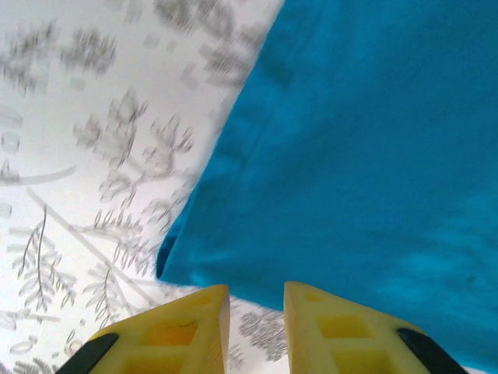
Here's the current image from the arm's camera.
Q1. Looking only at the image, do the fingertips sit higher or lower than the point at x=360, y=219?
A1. lower

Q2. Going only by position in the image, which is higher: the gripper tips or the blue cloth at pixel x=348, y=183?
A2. the blue cloth at pixel x=348, y=183

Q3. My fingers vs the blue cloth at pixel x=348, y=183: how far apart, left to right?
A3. 5.8 centimetres right

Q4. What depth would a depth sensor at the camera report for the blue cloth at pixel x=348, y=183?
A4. 18.9 centimetres

